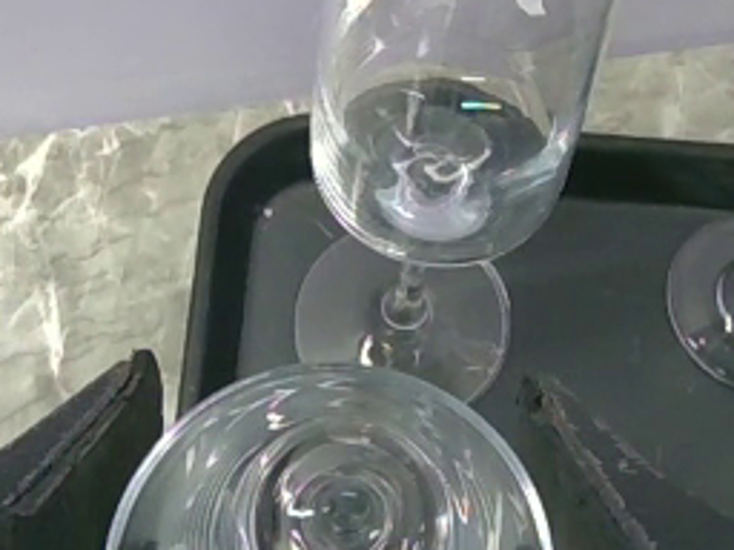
Between pixel x=84, y=101 and pixel x=626, y=522, the greater distance from the camera belongs to pixel x=84, y=101.
The camera sees pixel x=560, y=545 at a depth of 4 in.
Between pixel x=359, y=451 and pixel x=239, y=222, the distance is 10 in.
Relative to the camera, pixel x=73, y=147 sits at a depth of 16 in.
The scene depth at pixel x=239, y=222 is 15 in.
